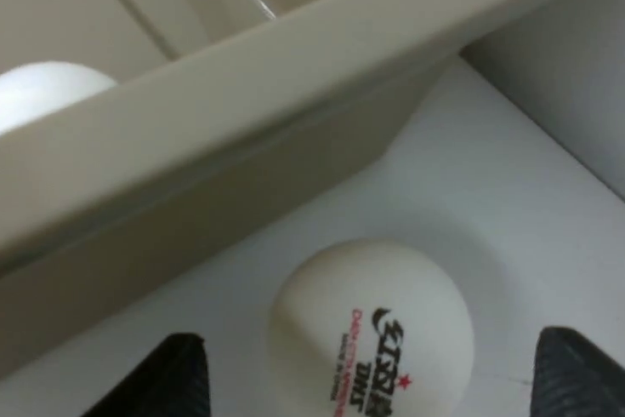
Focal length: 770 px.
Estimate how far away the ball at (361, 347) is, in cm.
13.9
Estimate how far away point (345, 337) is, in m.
0.132
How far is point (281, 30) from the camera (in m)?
0.088
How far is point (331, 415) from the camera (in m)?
0.132
